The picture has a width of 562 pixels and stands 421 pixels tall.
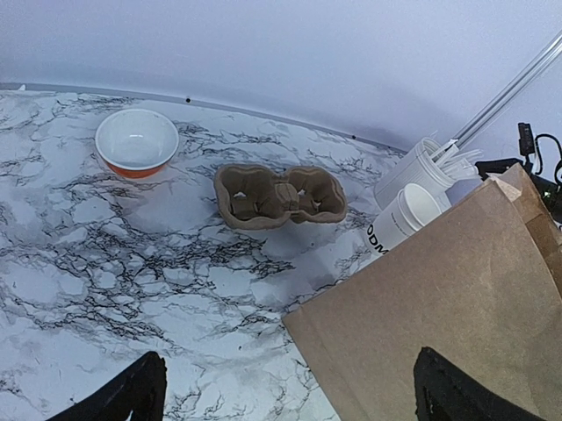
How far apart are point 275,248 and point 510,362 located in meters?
0.34

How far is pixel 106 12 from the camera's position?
340mm

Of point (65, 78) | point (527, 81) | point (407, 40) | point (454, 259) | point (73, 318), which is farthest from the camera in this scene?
point (527, 81)

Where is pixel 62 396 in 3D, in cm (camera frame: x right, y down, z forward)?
(-23.4, 18.9, 20.8)

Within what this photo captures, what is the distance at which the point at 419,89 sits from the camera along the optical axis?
618 millimetres

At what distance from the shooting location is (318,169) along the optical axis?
19.24 inches

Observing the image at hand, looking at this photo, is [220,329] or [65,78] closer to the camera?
[220,329]

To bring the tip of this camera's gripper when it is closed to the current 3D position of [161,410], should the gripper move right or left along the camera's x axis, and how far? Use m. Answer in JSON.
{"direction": "left", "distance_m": 0.046}

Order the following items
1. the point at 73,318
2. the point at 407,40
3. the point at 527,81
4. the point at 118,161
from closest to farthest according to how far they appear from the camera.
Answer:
the point at 73,318
the point at 118,161
the point at 407,40
the point at 527,81

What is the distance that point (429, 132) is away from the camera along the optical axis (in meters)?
0.76

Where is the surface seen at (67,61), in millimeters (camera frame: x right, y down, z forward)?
(-398, -280, 385)

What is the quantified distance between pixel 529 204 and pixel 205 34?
517 millimetres

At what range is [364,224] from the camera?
1.774ft

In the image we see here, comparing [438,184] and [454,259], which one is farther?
[438,184]

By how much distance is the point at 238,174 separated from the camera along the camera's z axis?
41.6 cm

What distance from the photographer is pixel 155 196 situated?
385mm

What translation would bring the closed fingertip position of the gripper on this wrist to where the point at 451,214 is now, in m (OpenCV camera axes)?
(0.103, -0.054, 0.075)

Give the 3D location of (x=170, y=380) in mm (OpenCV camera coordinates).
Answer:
(-127, 180, 275)

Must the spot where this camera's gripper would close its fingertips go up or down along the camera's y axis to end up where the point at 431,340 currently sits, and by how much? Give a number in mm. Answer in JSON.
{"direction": "down", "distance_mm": 40}

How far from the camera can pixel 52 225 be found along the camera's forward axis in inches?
11.58

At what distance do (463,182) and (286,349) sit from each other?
29.66 inches

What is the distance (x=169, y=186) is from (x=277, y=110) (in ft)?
1.06

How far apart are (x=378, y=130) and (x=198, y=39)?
1.616 ft

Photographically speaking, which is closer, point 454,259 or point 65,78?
point 454,259

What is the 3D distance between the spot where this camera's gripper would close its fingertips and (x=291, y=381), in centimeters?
28.4

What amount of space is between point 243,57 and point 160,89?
173 mm

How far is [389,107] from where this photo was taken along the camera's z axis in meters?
0.66
